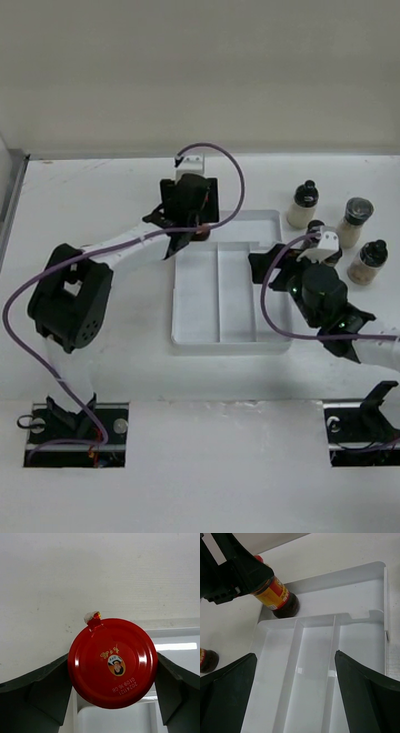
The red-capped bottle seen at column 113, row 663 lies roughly 2.9 centimeters from the fingertips.
